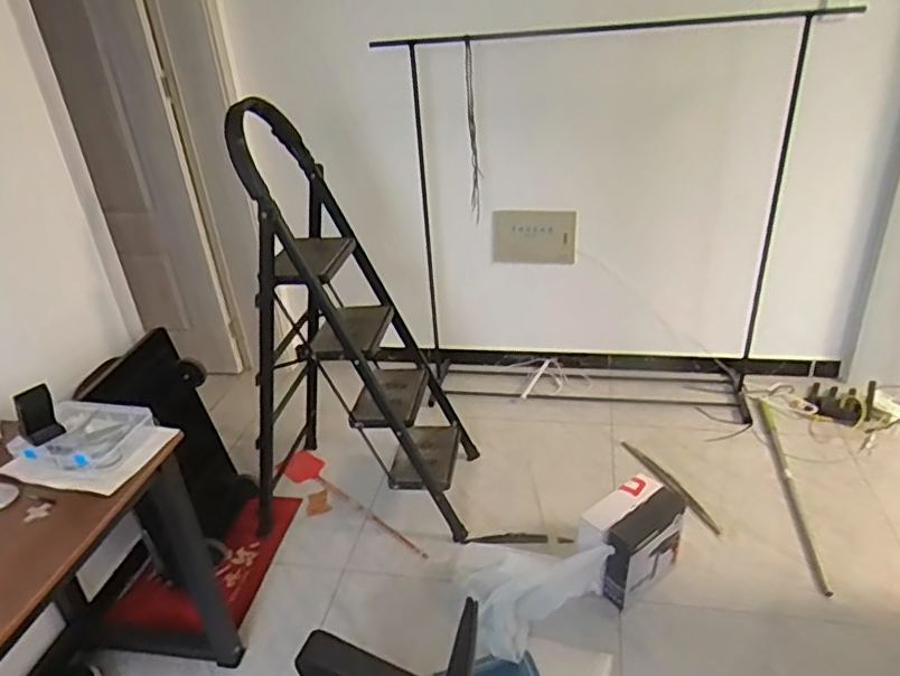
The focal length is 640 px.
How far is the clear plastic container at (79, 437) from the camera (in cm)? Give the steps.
Edge pixels: (13, 452), (154, 420)
Real size ≈ 29.8 cm
Size in pixels = sqrt((154 - 13)^2 + (452 - 420)^2) = 145 px
Distance = focal length * real size / size in pixels = 640 * 29.8 / 145 = 131.5 cm
